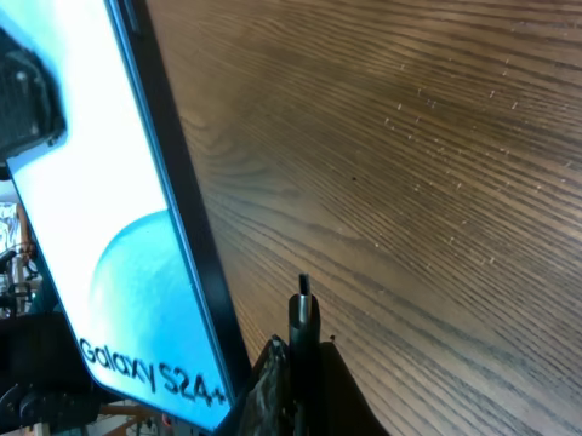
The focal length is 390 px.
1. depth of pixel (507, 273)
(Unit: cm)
16.9 centimeters
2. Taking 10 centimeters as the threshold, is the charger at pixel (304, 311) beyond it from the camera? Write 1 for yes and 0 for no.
0
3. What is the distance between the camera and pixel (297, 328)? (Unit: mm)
82 millimeters
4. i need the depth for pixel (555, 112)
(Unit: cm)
15.5 centimeters
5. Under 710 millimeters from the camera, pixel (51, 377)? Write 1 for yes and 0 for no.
1
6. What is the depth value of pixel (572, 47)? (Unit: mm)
152 millimeters
